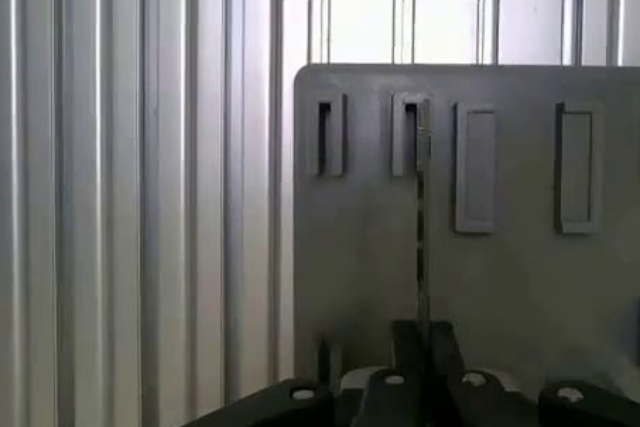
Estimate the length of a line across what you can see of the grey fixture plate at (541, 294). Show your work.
Actual size ≈ 14.6 cm
Edges: (520, 383), (523, 66)
Apparent size = √((523 - 520)² + (383 - 66)²) = 317 px
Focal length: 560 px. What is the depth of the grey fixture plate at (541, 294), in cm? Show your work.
Distance = focal length × actual size / apparent size = 560 × 14.6 / 317 = 25.8 cm
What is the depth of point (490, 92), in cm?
25.4
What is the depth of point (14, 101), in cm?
25.9
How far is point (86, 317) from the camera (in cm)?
26.0
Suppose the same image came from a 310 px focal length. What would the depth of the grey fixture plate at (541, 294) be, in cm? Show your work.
Distance = focal length × actual size / apparent size = 310 × 14.6 / 317 = 14.3 cm
